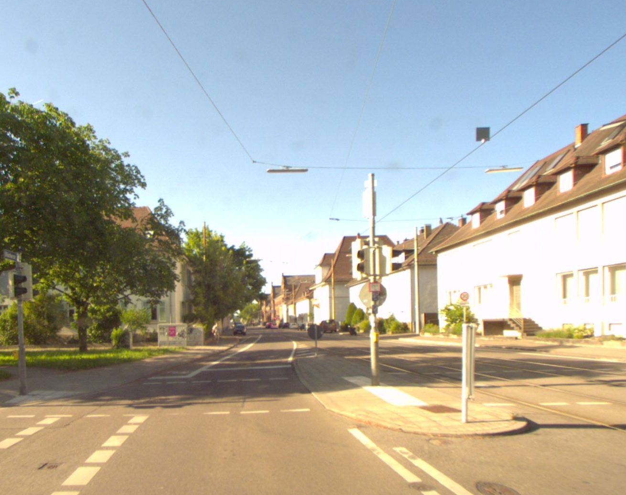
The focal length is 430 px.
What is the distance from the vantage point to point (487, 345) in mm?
26794

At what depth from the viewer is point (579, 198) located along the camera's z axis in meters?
26.3

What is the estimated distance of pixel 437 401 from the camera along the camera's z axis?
28.3ft

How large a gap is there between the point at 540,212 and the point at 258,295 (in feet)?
94.5

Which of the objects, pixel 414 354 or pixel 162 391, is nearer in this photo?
pixel 162 391

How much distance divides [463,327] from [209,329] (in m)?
19.4

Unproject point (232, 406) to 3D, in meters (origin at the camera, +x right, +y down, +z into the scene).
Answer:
(-1.63, 3.18, 8.28)

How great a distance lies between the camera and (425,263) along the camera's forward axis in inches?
1915

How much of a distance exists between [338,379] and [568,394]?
4815mm

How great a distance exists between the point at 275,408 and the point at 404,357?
36.9 feet

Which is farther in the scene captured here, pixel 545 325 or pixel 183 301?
pixel 183 301

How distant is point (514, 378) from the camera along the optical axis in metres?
12.3

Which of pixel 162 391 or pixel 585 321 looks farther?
pixel 585 321

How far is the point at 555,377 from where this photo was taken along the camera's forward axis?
1258 cm

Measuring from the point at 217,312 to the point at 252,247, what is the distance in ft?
48.7

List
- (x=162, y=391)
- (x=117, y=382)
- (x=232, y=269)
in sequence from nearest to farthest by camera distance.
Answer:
(x=162, y=391) → (x=117, y=382) → (x=232, y=269)

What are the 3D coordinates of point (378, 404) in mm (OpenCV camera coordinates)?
(1166, 2951, 8255)

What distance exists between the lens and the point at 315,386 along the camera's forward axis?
35.1ft

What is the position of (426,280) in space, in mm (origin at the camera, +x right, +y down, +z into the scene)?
(11026, 3805, 48943)

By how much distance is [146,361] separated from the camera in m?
17.4

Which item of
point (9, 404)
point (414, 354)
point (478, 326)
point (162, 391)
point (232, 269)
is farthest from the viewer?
point (232, 269)

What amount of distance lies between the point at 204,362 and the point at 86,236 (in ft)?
27.8

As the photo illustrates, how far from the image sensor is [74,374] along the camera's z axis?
12442mm
